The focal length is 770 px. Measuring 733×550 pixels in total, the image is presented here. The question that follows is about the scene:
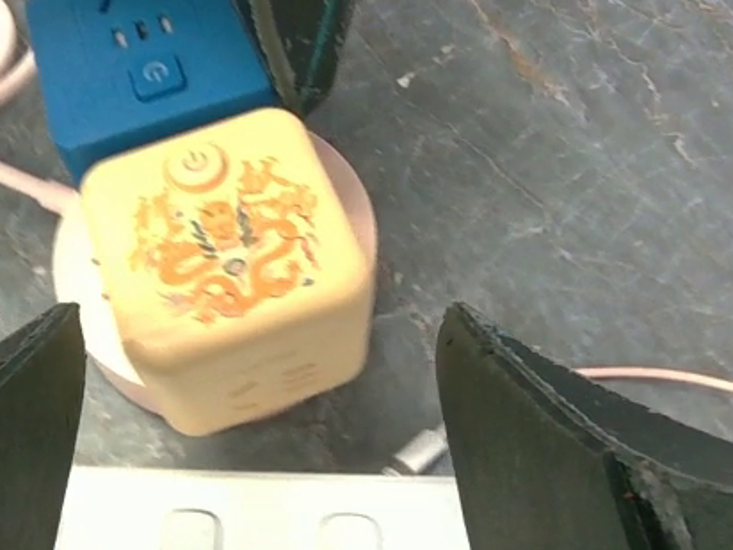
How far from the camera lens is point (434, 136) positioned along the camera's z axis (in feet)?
0.976

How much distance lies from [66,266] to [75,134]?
2.52 inches

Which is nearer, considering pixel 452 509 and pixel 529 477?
pixel 529 477

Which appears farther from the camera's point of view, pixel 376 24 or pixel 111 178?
pixel 376 24

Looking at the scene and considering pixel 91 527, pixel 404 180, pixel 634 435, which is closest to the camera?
pixel 634 435

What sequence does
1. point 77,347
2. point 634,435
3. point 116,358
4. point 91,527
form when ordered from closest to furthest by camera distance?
point 634,435
point 77,347
point 91,527
point 116,358

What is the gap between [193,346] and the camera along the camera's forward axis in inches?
6.18

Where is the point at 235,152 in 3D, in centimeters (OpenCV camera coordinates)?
(-3.1, -2.9, 17.5)

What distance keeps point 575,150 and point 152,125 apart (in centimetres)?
17.9

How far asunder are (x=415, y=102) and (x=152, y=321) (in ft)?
0.582

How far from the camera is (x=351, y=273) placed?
0.538ft

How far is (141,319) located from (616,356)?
0.566 ft

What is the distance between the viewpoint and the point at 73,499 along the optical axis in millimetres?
201

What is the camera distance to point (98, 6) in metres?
0.193

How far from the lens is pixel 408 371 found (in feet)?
0.848

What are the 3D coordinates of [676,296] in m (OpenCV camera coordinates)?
(0.106, 0.007, 0.282)

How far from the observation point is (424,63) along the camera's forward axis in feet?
1.021

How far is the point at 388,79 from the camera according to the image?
0.306 meters

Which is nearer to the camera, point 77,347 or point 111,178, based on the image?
point 77,347

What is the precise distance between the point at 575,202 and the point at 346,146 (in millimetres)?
87

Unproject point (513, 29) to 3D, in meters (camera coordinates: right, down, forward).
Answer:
(0.060, -0.102, 0.324)

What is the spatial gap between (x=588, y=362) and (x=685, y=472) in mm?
199

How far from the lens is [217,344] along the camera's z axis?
0.518 feet
